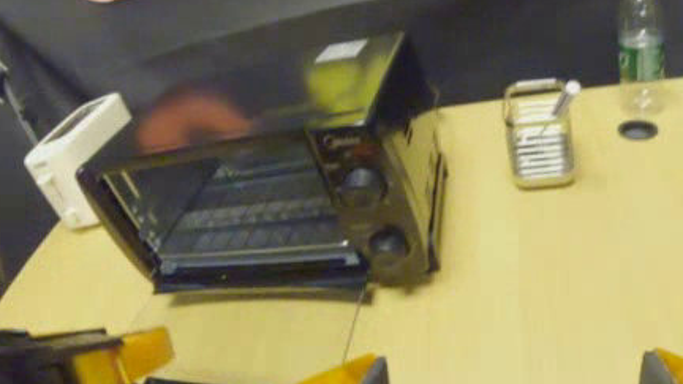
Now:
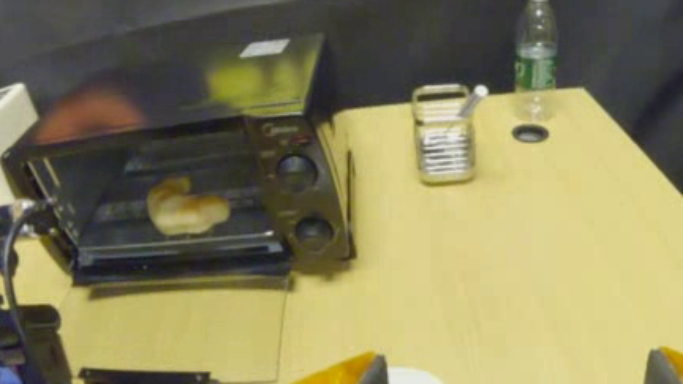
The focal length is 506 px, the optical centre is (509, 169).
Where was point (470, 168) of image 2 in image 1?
[569, 170]
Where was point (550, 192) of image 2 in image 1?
[654, 193]
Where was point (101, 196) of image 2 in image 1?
[187, 205]
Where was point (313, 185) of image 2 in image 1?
[383, 198]
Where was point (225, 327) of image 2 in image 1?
[297, 340]
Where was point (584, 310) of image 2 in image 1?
[678, 335]
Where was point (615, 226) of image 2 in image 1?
out of view
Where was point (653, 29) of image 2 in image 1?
out of view
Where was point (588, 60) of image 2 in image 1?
out of view
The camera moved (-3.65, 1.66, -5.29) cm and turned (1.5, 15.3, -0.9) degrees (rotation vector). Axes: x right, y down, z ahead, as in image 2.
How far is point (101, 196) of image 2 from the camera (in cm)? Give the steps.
In image 1: (187, 205)
Lens distortion: too large to triangulate
Depth by eye ≈ 46.6 cm
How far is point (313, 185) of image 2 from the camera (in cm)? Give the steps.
In image 1: (383, 198)
Lens distortion: too large to triangulate
Depth by eye ≈ 43.3 cm
